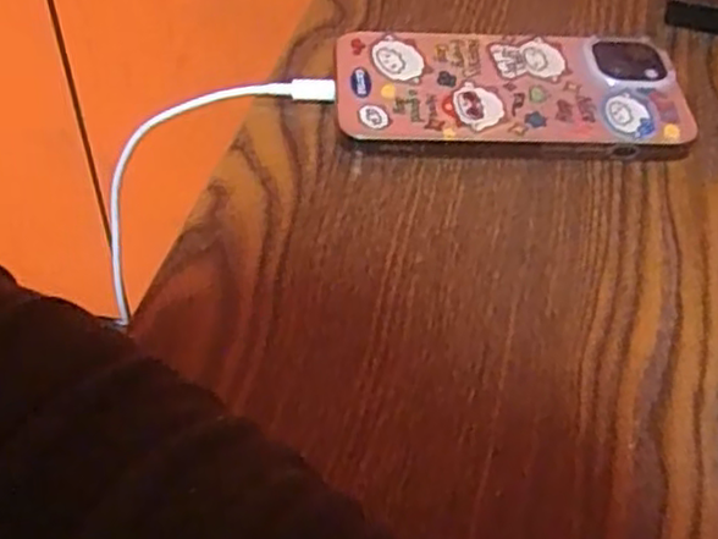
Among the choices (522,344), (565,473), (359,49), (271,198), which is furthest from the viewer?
(359,49)

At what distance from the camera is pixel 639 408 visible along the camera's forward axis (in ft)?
0.840

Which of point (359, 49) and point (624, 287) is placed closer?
point (624, 287)

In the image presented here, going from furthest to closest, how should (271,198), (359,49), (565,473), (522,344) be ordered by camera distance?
(359,49), (271,198), (522,344), (565,473)

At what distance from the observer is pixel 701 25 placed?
378mm

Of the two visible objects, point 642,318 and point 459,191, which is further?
point 459,191

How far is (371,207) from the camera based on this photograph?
303mm

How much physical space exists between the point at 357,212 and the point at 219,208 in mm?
50

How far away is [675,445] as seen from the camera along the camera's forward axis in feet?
0.816

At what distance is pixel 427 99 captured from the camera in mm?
329

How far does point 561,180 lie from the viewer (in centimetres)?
31.7

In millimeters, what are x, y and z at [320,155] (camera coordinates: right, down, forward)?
(-15, -44, 319)

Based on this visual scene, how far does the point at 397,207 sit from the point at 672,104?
0.123 m

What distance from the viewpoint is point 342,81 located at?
33.2 centimetres

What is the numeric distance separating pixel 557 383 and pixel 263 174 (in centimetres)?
13.2

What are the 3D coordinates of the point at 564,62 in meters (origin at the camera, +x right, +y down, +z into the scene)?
(0.085, -0.085, 0.344)

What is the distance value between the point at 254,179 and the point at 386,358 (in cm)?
9.1

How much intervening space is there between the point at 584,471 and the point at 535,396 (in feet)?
0.088

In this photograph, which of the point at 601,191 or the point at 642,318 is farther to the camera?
the point at 601,191

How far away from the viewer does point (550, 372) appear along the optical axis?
264mm

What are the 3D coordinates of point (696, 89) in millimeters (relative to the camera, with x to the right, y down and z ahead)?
(143, -76, 351)

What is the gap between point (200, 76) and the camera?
76.5 cm

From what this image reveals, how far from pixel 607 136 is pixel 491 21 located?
0.099 metres
